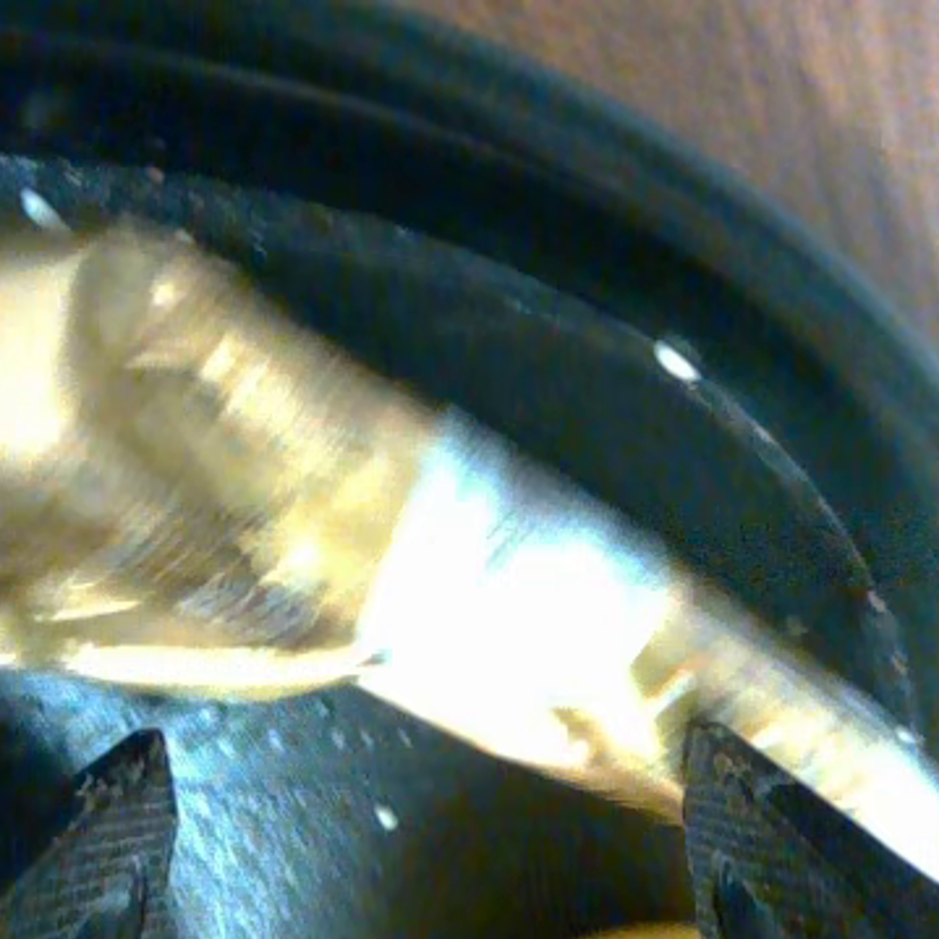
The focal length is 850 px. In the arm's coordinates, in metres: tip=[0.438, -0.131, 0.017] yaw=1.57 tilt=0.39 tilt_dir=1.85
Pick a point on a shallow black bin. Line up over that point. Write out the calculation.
Shallow black bin: at (477, 223)
Spot straight below the gripper: (391, 710)
Gap right in the image ~ 0.013 m
Gap up in the image ~ 0.058 m
Image right, in the arm's axes = (cos(yaw), sin(yaw)) = (cos(1.57), sin(1.57)) = (0.001, 1.000)
Image up, in the arm's axes = (-sin(yaw), cos(yaw)) = (-1.000, 0.001)
Move = gap right * image right + gap up * image up = 0.013 * (0.001, 1.000) + 0.058 * (-1.000, 0.001) = (-0.058, 0.013) m
New position = tip + move = (0.438, -0.131) + (-0.058, 0.013) = (0.380, -0.118) m
Distance to move = sqrt((-0.058)**2 + 0.013**2) = 0.059 m
Lined up to begin with (within 0.02 m)? 0.059 >= 0.02, so no
